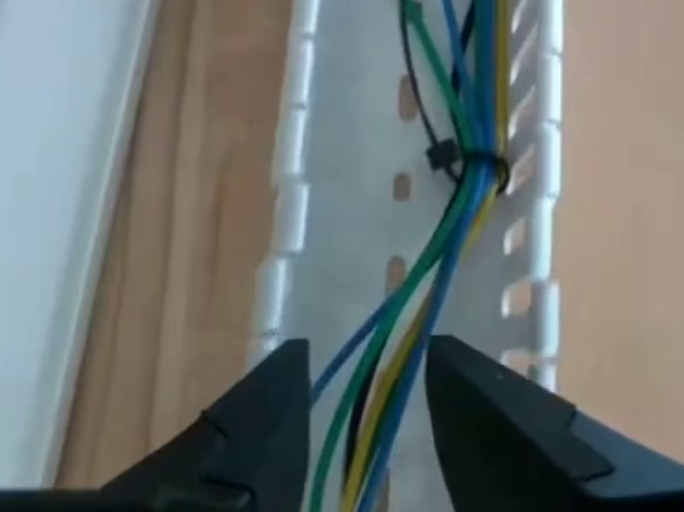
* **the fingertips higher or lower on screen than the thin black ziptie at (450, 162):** lower
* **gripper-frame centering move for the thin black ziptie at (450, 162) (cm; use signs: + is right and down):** (+1.9, -2.7)
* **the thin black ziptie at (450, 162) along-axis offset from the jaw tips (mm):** 57
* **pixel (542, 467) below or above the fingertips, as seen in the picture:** below
